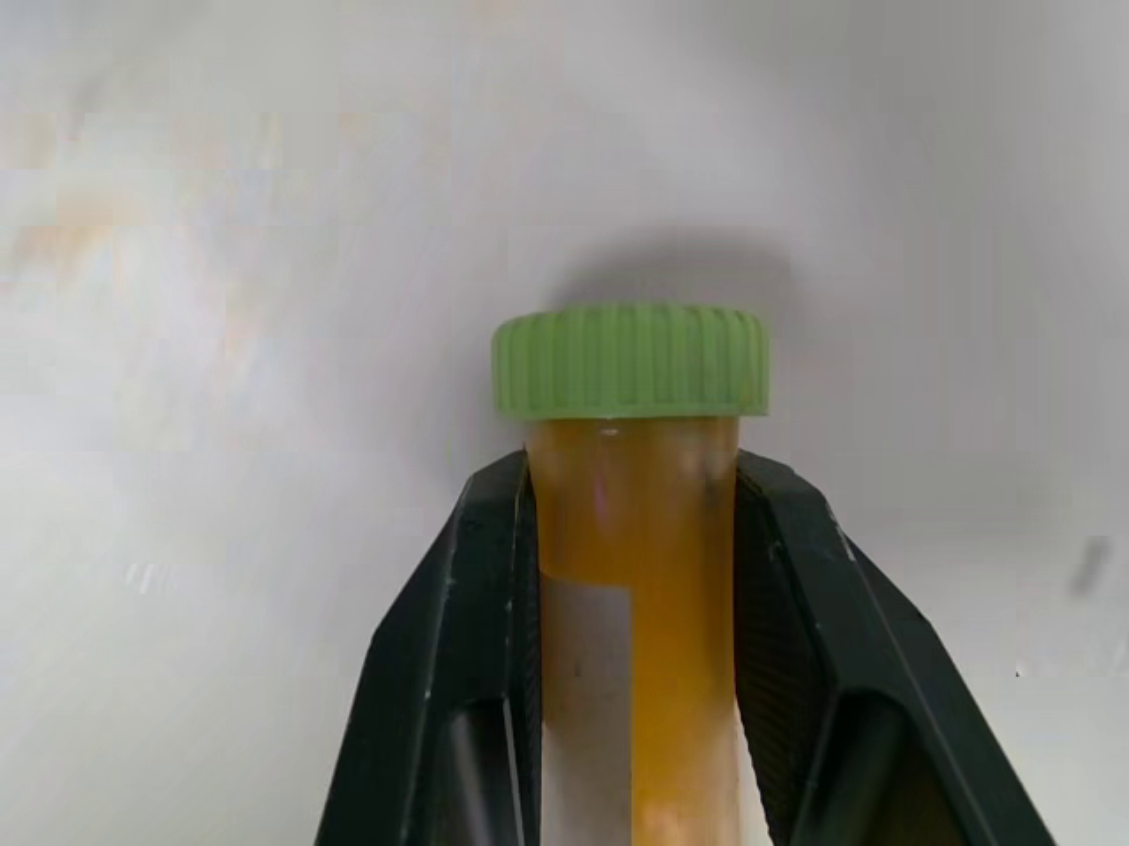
The green cap is at a depth of 3.0 inches.
Measured across, the green cap comes to 0.5 inches.
Lengthwise, the green cap comes in at around 1.3 inches.
